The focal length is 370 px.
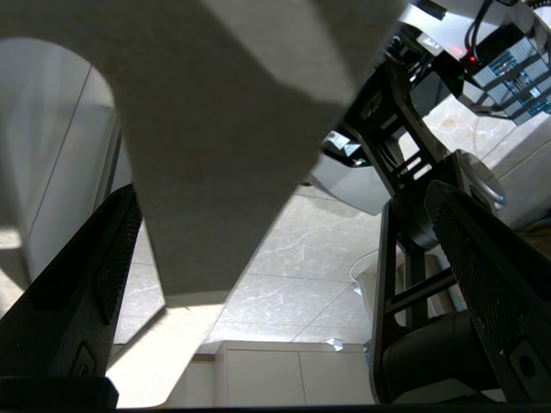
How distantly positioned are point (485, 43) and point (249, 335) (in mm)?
2078

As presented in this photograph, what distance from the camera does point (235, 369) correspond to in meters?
2.32

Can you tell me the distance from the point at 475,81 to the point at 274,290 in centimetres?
141.0

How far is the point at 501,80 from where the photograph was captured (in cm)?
71.4

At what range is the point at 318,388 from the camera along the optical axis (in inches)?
95.39

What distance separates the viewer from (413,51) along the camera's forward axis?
848mm

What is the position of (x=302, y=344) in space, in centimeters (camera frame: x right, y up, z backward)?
(18.3, -95.3, -256.4)

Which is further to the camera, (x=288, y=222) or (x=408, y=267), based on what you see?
(x=288, y=222)

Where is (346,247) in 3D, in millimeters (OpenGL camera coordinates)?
(313, -181, -1663)

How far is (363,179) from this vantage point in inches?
37.56

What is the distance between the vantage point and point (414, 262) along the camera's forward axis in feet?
2.06

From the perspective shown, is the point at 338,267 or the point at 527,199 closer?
the point at 527,199

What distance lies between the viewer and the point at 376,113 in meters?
0.80

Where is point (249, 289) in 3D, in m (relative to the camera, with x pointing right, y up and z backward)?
(-0.135, -0.414, -1.845)

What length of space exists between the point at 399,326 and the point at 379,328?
2.7cm

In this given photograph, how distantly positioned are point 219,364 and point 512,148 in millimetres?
2027

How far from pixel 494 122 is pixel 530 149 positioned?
0.24 meters

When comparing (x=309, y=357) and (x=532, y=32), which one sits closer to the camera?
(x=532, y=32)

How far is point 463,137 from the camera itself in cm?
120.7

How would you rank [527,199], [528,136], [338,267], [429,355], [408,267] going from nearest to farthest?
[429,355]
[408,267]
[528,136]
[527,199]
[338,267]

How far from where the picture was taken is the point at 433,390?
373 mm

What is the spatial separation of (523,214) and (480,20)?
1.21m

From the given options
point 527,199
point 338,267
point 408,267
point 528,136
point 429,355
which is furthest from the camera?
point 338,267
